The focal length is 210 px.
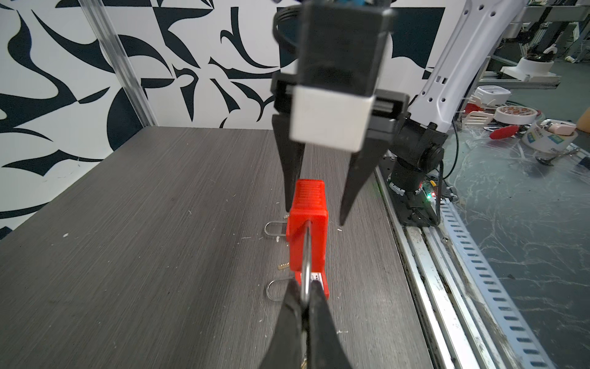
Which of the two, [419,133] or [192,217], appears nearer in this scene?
[419,133]

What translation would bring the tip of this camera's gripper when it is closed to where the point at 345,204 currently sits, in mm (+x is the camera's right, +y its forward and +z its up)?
(36, 75, 29)

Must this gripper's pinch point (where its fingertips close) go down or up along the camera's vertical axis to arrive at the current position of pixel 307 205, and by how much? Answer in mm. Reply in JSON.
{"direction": "up", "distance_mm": 36}

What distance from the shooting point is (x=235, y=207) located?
0.427 metres

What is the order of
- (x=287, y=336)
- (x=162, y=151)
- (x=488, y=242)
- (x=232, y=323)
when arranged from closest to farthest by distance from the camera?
(x=287, y=336) → (x=232, y=323) → (x=488, y=242) → (x=162, y=151)

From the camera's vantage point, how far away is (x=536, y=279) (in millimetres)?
314

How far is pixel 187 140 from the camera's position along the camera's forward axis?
0.621 m

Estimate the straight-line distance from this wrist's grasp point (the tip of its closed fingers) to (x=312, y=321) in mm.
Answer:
26

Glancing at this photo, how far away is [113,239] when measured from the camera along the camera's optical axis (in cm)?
37.2

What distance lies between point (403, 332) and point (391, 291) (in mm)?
48

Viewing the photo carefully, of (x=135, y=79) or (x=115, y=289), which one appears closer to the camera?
(x=115, y=289)

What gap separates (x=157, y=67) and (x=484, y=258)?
0.917 metres

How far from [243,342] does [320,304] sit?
254 mm

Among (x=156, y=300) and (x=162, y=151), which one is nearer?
(x=156, y=300)

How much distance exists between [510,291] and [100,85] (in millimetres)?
991

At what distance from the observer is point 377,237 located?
37.6 centimetres

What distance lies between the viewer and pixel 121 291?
1.005 ft

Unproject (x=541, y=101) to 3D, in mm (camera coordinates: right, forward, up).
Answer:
(940, 809, 271)

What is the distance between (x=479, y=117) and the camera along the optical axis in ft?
2.219

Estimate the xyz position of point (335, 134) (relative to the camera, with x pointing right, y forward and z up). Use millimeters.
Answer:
(14, 88, 17)

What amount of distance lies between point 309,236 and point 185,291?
0.987 ft

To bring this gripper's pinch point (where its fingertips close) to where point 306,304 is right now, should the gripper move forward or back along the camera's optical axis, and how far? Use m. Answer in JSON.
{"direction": "back", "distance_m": 0.017}

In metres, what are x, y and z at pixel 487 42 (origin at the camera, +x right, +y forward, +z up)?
(0.260, 0.288, 0.175)

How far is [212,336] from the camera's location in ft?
0.874

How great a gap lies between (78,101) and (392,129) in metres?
0.747

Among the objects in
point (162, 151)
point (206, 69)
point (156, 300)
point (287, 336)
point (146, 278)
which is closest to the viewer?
point (287, 336)

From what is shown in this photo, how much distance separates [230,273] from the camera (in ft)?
1.067
